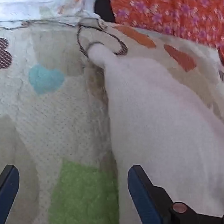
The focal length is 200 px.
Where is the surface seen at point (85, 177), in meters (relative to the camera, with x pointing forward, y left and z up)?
(0.183, 0.024, -0.064)

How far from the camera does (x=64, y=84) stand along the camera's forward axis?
0.255 m

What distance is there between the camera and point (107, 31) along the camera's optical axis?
0.391 m

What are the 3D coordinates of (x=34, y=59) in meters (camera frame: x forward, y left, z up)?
(0.271, 0.114, 0.081)

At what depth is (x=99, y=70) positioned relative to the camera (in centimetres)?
29.8

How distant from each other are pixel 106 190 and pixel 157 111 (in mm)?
91

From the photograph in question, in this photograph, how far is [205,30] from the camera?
0.545 m

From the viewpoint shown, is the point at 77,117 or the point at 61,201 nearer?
the point at 61,201

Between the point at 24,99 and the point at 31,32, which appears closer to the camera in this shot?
the point at 24,99

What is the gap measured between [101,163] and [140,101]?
0.075 metres

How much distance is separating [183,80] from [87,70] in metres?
0.198

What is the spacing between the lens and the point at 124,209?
0.148 m

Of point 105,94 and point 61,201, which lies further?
point 105,94

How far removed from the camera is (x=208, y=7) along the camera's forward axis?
485 millimetres

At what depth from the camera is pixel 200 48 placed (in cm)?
55.3

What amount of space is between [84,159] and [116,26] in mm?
349

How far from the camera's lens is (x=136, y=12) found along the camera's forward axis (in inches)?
18.99

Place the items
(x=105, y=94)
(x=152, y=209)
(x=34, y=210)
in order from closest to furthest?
1. (x=152, y=209)
2. (x=34, y=210)
3. (x=105, y=94)

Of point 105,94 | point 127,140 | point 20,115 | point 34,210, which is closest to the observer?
point 34,210

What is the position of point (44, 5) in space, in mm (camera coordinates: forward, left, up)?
(315, 118, 204)

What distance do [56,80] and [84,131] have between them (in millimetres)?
88

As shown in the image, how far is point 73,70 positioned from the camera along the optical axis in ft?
0.919

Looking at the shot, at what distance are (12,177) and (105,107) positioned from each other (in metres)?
0.170
